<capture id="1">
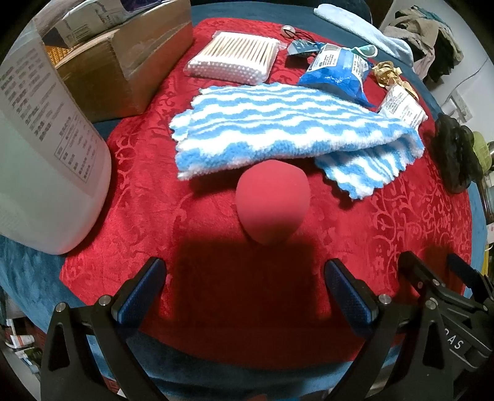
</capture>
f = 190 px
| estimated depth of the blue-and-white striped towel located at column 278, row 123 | 8.9 cm |
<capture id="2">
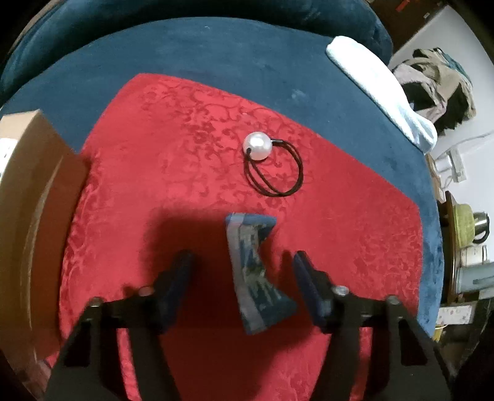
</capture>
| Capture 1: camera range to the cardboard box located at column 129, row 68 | 9.4 cm |
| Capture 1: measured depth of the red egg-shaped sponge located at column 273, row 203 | 8.3 cm |
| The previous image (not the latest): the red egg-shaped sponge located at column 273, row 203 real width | 3.6 cm |
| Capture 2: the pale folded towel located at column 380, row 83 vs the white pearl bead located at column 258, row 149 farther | The pale folded towel |
